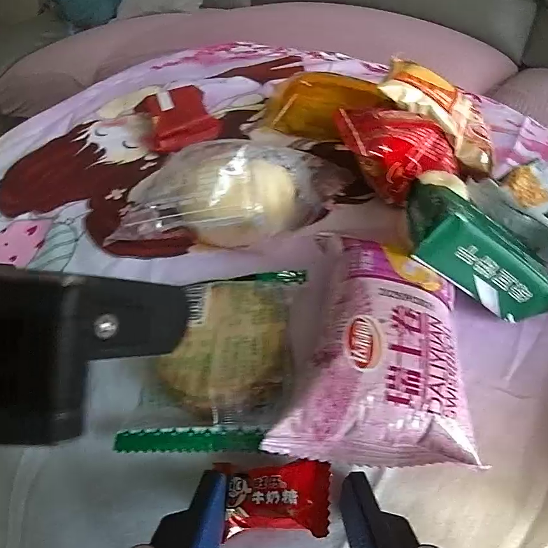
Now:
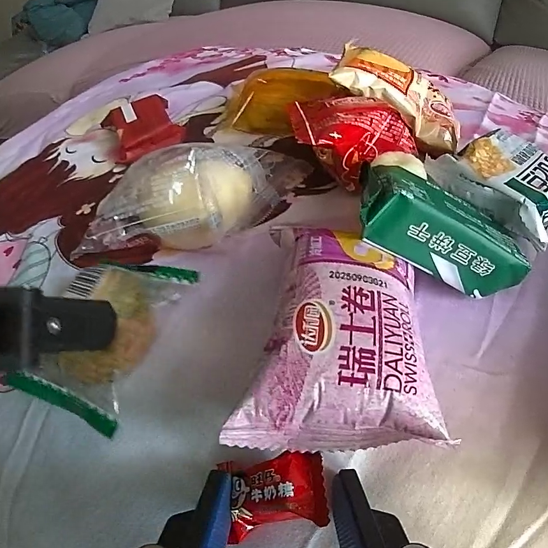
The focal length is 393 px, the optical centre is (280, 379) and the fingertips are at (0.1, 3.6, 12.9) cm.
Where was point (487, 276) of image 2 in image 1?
[523, 303]
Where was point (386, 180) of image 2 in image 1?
[439, 200]
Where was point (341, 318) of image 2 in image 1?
[391, 338]
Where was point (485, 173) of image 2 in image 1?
[525, 202]
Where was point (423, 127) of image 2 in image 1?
[462, 148]
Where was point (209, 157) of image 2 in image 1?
[259, 157]
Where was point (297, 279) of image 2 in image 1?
[347, 292]
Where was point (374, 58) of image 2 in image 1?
[421, 74]
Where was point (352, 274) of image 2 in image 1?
[400, 293]
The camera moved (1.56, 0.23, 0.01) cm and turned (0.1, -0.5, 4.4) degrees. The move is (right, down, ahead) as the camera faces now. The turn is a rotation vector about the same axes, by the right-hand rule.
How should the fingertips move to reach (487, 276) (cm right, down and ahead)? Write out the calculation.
Match in image 1: (523, 303)
Lens distortion: too large to triangulate
Estimated depth ≈ 13.7 cm
Right of the camera ≈ 8.2 cm
Down from the camera ≈ -4.1 cm
From the fingertips = (right, down, depth) − fingertips = (8.2, -4.1, 13.7) − (0.1, 3.6, 12.9) = (8.1, -7.7, 0.8) cm
Would the fingertips close on that exact spot? no
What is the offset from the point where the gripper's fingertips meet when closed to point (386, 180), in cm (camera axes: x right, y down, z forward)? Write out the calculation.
Match in image 1: (439, 200)
Lens distortion: too large to triangulate
Estimated depth ≈ 12.4 cm
Right of the camera ≈ 3.8 cm
Down from the camera ≈ -7.1 cm
From the fingertips = (right, down, depth) − fingertips = (3.8, -7.1, 12.4) − (0.1, 3.6, 12.9) = (3.7, -10.7, -0.5) cm
Would the fingertips close on that exact spot? no
